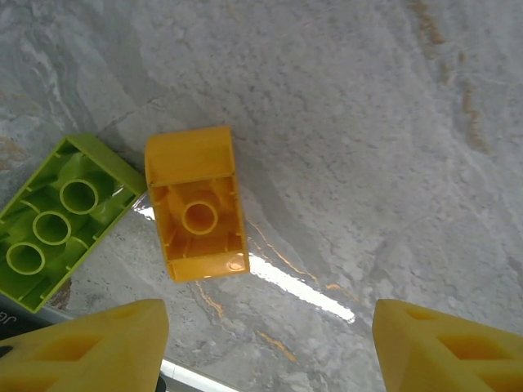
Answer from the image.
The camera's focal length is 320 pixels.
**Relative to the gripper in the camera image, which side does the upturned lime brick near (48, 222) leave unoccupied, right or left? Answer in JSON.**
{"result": "right"}

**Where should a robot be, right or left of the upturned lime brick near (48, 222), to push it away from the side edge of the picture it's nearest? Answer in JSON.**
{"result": "left"}

